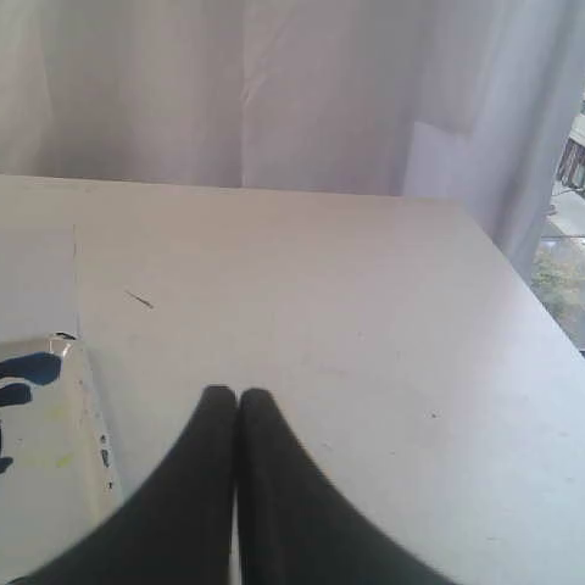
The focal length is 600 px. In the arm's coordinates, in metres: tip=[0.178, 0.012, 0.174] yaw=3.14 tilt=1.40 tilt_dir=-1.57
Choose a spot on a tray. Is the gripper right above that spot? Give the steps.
Tray: pixel (87, 404)
Going straight down, the gripper lands: below the image
Gap right in the image ≈ -0.095 m
Gap up in the image ≈ 0.205 m
Image right, in the arm's axes = (cos(yaw), sin(yaw)) = (cos(3.14), sin(3.14)) = (-1.000, 0.002)
Image up, in the arm's axes = (-sin(yaw), cos(yaw)) = (-0.002, -1.000)
Move = gap right × image right + gap up × image up = -0.095 × (-1.000, 0.002) + 0.205 × (-0.002, -1.000) = (0.095, -0.205) m
New position = tip + move = (0.178, 0.012) + (0.095, -0.205) = (0.273, -0.193) m
Distance to move = √(0.095² + (-0.205)²) = 0.226 m
Lined up (within 0.02 m)? 0.226 ≥ 0.02, so no
